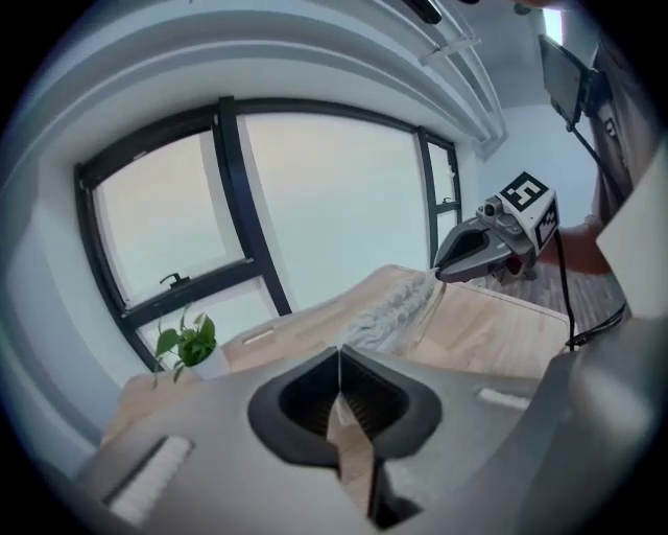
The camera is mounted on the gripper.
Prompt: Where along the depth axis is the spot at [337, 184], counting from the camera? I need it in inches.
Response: 35.2

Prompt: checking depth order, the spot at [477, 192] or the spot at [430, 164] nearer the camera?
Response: spot at [430, 164]

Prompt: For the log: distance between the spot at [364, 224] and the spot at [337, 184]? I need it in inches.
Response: 12.7

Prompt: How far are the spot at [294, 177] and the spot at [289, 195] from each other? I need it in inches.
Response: 4.3

